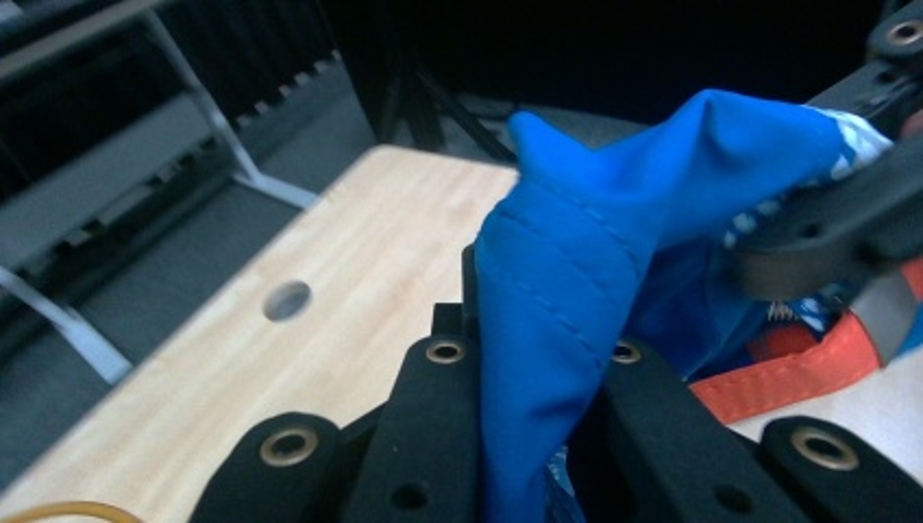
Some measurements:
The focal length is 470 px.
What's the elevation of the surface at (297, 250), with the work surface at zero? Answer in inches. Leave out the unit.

0.0

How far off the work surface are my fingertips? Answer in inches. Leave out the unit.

8.9

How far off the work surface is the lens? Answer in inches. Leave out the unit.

12.3

